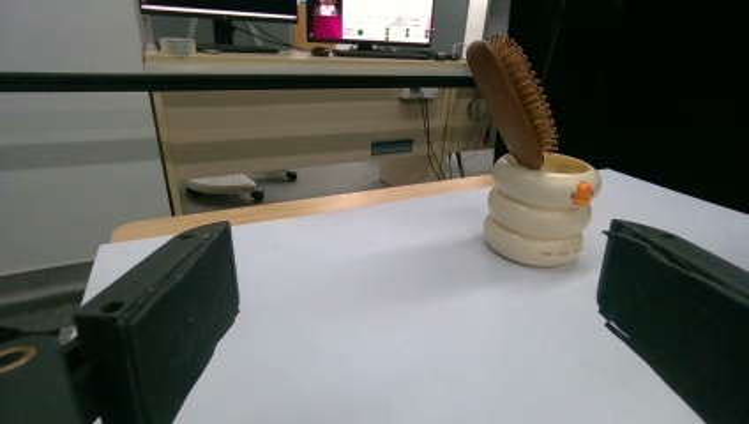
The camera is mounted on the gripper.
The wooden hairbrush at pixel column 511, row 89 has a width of 0.046 m.
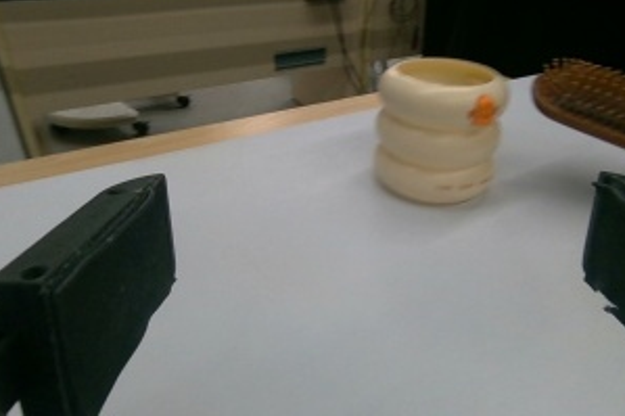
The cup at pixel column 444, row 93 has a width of 0.096 m.
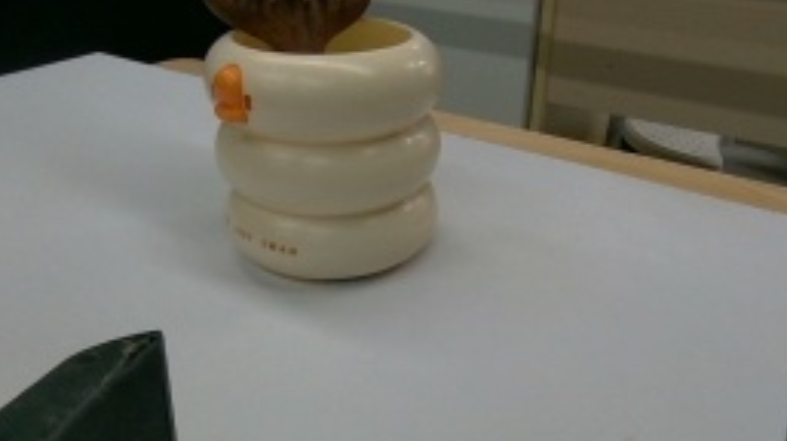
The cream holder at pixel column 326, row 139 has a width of 0.098 m.
